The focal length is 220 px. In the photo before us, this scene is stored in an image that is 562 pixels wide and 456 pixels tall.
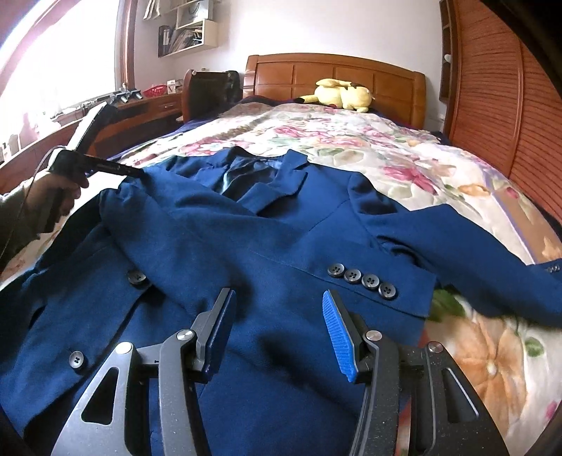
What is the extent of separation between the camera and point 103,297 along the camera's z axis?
134 mm

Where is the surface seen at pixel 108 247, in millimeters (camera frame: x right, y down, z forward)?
(-186, 10, 182)

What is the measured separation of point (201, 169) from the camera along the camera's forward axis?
0.350 metres

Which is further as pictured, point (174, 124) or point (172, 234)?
point (174, 124)

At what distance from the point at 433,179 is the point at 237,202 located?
0.373m

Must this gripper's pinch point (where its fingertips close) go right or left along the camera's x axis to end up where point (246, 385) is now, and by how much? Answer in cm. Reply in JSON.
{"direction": "left", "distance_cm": 2.1}

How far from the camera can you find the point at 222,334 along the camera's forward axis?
87mm

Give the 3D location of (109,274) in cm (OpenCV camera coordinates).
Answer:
(-15.9, 3.3, 15.3)

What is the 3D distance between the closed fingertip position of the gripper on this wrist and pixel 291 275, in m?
0.032

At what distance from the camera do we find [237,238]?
19.1 centimetres

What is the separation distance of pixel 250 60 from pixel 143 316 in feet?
6.352

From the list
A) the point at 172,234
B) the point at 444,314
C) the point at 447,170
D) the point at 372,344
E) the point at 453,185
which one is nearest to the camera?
the point at 372,344

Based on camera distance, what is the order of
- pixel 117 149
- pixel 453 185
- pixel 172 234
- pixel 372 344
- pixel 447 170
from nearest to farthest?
pixel 372 344
pixel 172 234
pixel 453 185
pixel 447 170
pixel 117 149

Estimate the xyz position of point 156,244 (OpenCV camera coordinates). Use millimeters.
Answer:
(-110, 5, 171)

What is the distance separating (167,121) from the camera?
52.77 inches

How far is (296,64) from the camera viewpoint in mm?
1263

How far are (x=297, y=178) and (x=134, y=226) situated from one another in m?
0.211

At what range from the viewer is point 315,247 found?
17.8 centimetres

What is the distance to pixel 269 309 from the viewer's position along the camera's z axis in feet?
0.452

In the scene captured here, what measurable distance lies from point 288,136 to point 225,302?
1.946ft

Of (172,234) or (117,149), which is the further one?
(117,149)

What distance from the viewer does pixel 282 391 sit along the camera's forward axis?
0.101 metres

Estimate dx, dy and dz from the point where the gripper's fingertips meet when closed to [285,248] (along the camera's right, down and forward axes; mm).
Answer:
(2, -28, 50)

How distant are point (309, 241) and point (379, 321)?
88mm

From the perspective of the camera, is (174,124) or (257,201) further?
(174,124)

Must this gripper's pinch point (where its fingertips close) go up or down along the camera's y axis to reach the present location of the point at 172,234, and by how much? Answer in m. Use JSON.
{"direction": "up", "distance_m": 0.040}

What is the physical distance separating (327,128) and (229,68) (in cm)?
140.2
